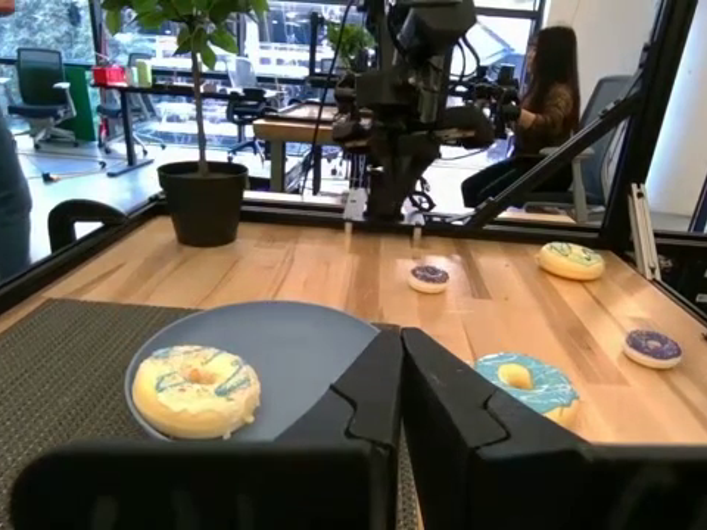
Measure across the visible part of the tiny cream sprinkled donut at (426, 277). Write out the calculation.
True size ≈ 4.3 cm
Opposite edges: (411, 273), (446, 285)
Size in the image = √((446 - 411)² + (285 - 273)²) = 37 px
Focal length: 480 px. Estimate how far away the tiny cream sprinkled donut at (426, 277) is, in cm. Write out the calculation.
Distance from the camera = focal length · true size / size in the image = 480 · 4.3 / 37 = 55.8 cm
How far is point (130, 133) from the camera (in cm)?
417.0
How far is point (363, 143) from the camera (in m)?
0.569
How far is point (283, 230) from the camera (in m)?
0.734
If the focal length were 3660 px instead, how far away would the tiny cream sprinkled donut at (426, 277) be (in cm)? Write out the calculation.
Distance from the camera = focal length · true size / size in the image = 3660 · 4.3 / 37 = 425.4 cm
